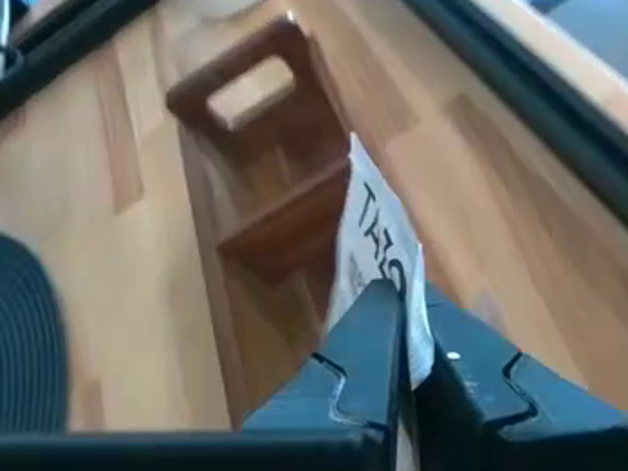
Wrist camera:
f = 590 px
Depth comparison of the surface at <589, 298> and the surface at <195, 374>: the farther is the surface at <195, 374>.
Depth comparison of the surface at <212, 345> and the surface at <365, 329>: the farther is the surface at <212, 345>.
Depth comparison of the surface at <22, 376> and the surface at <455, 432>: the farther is the surface at <22, 376>.
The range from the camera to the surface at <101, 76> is 45.6 centimeters.
